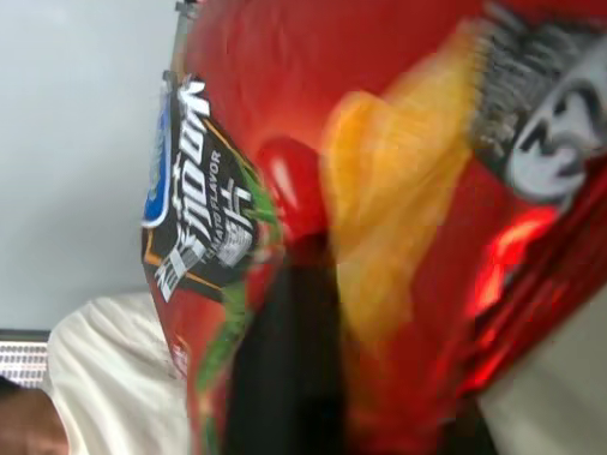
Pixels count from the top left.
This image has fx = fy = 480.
Q1. Estimate the distance from the camera to the red crisp bag at (379, 195).
A. 5.9 in
B. 3.0 in
C. 1.5 in
A1. B

Q2. What's the camera depth reading for the spot at (278, 90)?
A. 0.5 in
B. 1.9 in
C. 3.8 in
D. 1.0 in
A2. C

Q3. camera to the spot at (560, 191) distance pls
A. 1.3 in
B. 2.0 in
C. 4.3 in
D. 2.9 in
A3. D

Q4. Out of the spot at (139, 383) and the spot at (214, 253), which one is the farther away?
A. the spot at (214, 253)
B. the spot at (139, 383)
A4. B

